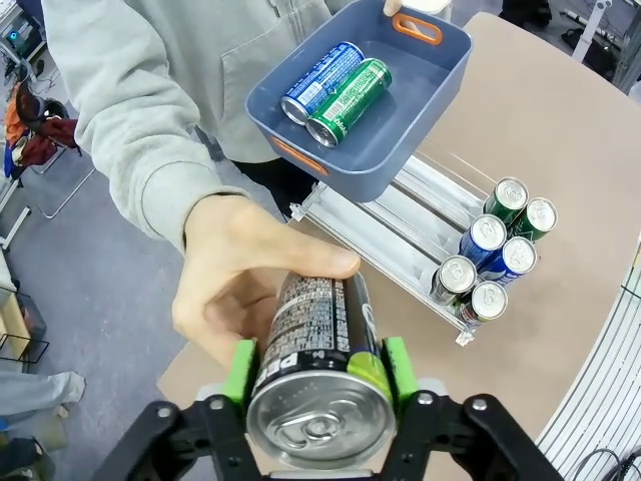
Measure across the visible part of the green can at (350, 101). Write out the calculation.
True size ~ 4.3 cm
Edges: (337, 90), (362, 112)
Apparent size = sqrt((362 - 337)**2 + (112 - 90)**2) = 33 px
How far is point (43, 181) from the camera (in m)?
2.051
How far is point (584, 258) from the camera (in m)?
0.550
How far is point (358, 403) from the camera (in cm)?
10.7
